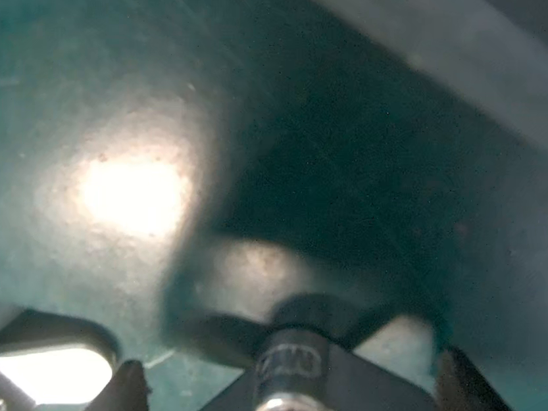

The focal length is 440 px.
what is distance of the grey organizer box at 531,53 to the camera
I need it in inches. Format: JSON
{"estimate_in": 2.8}
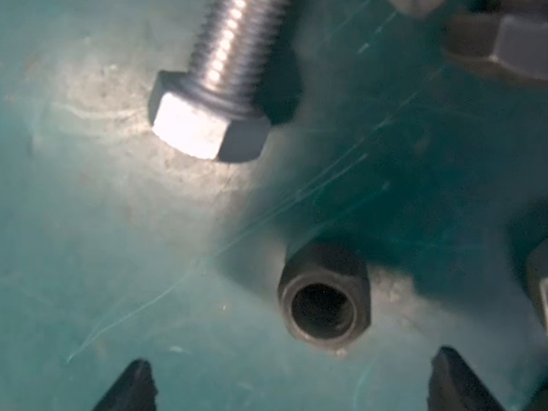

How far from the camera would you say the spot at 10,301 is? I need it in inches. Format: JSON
{"estimate_in": 5.6}
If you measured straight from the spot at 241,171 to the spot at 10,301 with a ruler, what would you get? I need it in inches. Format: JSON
{"estimate_in": 3.5}
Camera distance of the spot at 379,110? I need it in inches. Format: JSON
{"estimate_in": 3.9}
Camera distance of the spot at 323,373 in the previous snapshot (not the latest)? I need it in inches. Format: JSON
{"estimate_in": 3.7}
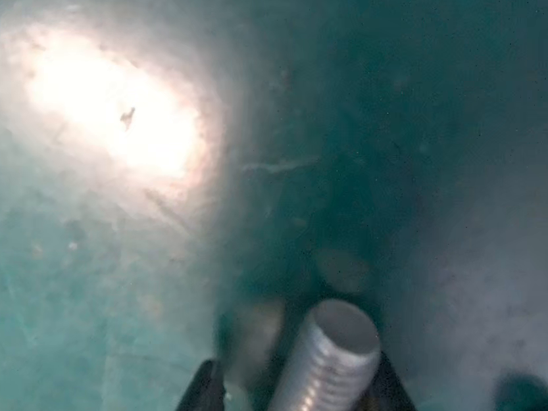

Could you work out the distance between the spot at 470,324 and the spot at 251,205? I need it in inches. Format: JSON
{"estimate_in": 1.9}
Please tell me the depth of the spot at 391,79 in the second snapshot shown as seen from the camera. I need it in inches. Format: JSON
{"estimate_in": 3.8}
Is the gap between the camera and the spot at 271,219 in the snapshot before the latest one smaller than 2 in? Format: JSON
{"estimate": false}
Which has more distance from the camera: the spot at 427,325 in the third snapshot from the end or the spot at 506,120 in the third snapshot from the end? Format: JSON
{"estimate": "spot at 427,325 in the third snapshot from the end"}
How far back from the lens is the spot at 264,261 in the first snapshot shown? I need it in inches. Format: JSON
{"estimate_in": 3.7}
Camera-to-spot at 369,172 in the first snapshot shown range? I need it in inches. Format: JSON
{"estimate_in": 3.3}
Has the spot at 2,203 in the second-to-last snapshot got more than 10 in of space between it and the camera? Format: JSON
{"estimate": false}
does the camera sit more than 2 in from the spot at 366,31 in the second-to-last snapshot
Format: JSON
{"estimate": true}
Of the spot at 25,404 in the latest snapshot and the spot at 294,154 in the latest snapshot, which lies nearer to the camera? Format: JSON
{"estimate": "spot at 294,154 in the latest snapshot"}
